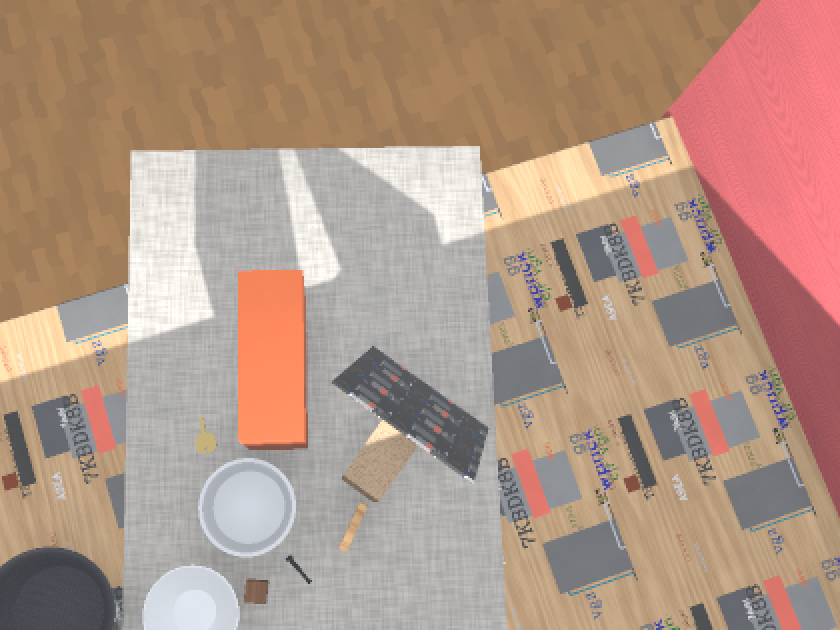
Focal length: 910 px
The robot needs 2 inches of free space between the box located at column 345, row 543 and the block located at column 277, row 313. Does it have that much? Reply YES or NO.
YES
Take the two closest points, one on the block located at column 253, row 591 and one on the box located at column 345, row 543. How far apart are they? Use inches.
approx. 4 inches
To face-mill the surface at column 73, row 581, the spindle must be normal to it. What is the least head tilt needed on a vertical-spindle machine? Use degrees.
approx. 1°
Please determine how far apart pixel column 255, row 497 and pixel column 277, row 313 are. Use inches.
approx. 10 inches
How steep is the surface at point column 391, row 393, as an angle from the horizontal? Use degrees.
approx. 66°
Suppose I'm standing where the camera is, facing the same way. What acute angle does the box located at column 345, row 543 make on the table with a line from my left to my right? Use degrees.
approx. 66°
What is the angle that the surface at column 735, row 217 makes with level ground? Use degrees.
approx. 90°
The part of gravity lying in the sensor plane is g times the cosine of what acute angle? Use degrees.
approx. 77°
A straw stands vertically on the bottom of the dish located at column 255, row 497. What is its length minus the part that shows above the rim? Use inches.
approx. 1 inch
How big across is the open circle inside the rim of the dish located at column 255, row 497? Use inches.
approx. 4 inches
